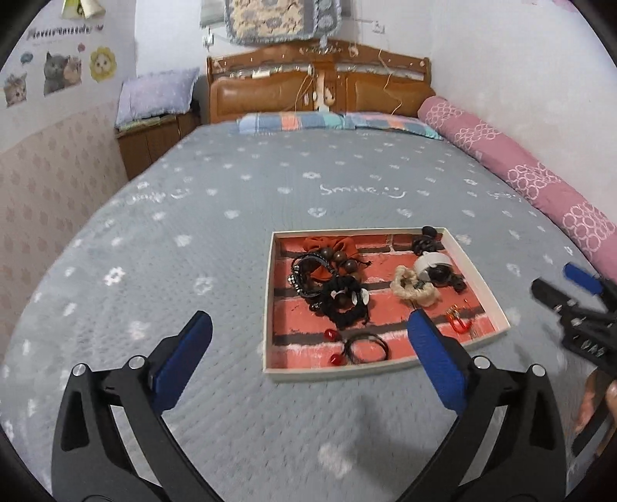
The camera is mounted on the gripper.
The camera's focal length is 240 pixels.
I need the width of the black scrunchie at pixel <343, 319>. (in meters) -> 0.057 meters.
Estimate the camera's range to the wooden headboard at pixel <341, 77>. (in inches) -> 56.2 inches.
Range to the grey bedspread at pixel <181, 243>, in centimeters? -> 42.4 centimeters.
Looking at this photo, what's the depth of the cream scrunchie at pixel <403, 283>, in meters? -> 0.325 meters.
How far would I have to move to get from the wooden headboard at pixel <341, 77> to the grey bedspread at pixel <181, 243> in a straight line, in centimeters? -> 166.7 centimeters.
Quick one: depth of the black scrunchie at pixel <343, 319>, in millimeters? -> 288 millimeters.
